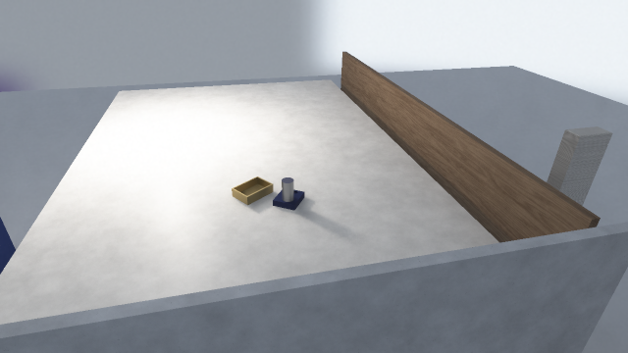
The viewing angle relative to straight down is 61°.
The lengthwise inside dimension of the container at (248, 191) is 8.6 cm.
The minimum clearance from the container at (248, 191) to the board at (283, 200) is 2.9 cm.
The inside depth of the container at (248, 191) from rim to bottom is 2.2 cm.
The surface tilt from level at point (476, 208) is 90°.
